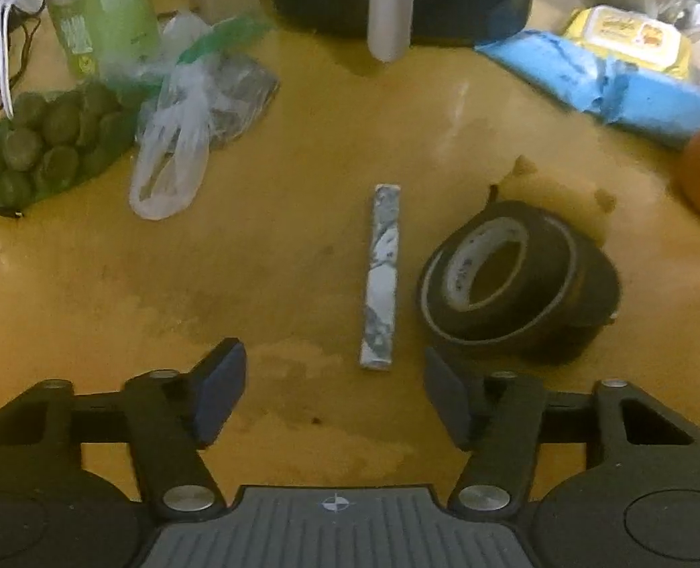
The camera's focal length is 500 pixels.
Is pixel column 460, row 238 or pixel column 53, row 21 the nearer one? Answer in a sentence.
From the camera's viewpoint, the closer of pixel column 460, row 238 and pixel column 53, row 21 is pixel column 460, row 238.
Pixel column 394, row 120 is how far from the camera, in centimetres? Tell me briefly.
Pixel column 394, row 120 appears at a camera distance of 35.3cm.
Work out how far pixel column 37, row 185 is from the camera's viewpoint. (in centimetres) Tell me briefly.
The scene depth at pixel column 37, row 185 is 29.6cm.
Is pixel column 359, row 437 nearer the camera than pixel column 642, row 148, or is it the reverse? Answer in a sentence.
From the camera's viewpoint, the closer of pixel column 359, row 437 and pixel column 642, row 148 is pixel column 359, row 437.
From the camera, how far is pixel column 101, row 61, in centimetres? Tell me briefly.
The scene depth at pixel column 101, row 61 is 34.9cm.
